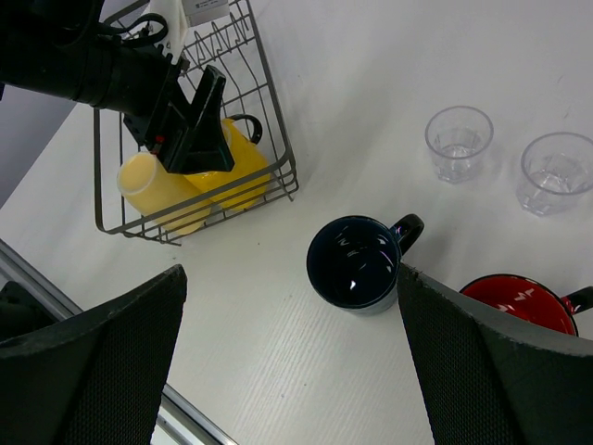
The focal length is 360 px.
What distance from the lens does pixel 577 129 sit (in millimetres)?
392

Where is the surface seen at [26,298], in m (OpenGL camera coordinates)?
(-0.418, -0.118, -0.558)

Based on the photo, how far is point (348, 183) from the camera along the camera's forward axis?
1.512 feet

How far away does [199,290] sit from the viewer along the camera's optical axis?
477 millimetres

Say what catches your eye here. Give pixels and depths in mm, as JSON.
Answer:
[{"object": "red mug", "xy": [520, 302], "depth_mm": 308}, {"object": "dark blue mug", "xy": [354, 262], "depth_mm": 408}]

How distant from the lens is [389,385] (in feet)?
1.194

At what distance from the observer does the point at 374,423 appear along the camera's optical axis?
356 mm

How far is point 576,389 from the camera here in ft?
0.180

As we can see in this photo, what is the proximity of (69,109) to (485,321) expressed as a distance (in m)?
0.913

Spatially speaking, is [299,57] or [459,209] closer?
[459,209]

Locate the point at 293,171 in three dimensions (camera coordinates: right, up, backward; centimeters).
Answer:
(-0.2, 6.0, -41.8)

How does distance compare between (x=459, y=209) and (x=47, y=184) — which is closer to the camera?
(x=459, y=209)

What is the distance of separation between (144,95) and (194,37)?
42.8 centimetres

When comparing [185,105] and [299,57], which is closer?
[185,105]

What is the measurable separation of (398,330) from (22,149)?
0.798 metres

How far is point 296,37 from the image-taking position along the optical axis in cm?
58.5

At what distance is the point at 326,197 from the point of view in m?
0.464

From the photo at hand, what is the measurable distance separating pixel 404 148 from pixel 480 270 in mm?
171
